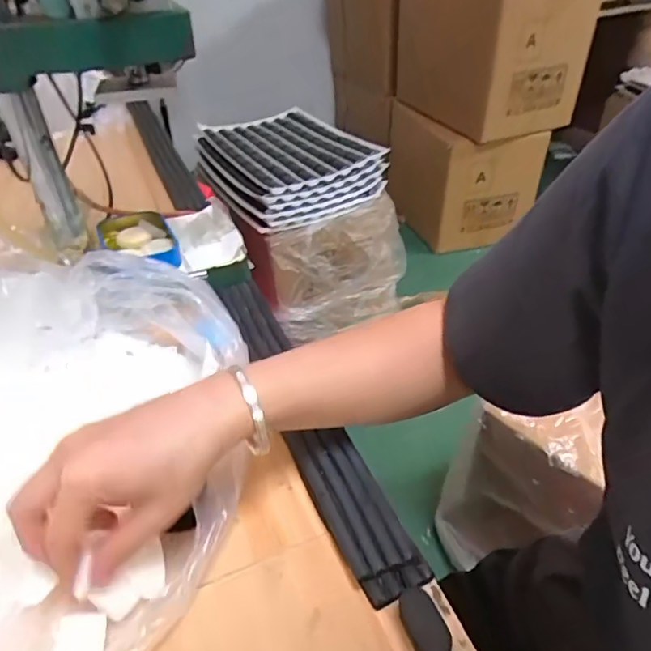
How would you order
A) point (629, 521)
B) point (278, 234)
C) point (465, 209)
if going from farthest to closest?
point (465, 209) > point (278, 234) > point (629, 521)

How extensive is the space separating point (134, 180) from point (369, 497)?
39.11 inches

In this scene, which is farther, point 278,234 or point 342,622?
point 278,234

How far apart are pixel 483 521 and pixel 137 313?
2.322 feet

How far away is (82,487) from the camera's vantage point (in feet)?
0.85

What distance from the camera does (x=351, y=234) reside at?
4.420ft

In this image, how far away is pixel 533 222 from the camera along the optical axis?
1.007 ft

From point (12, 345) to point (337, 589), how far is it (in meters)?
0.34

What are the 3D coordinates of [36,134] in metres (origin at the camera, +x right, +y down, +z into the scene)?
(-0.237, -0.156, 0.435)

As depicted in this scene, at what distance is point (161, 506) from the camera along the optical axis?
284mm

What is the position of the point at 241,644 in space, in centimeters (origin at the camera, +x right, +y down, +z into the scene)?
(-4.7, 17.8, 29.5)

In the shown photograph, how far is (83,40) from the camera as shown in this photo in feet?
1.29

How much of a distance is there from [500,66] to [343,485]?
73.50 inches

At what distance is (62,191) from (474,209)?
1.79 meters

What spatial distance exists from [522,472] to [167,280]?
58.9 cm

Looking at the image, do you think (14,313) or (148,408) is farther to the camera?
(14,313)

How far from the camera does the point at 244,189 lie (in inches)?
46.62

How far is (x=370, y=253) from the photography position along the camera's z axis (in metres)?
1.39

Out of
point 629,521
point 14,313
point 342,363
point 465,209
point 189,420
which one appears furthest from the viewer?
point 465,209

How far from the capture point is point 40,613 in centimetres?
29.6

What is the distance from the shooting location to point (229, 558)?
337 millimetres

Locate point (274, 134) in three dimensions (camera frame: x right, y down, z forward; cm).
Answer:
(-14.5, -53.9, 149.4)

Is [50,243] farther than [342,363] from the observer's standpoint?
Yes
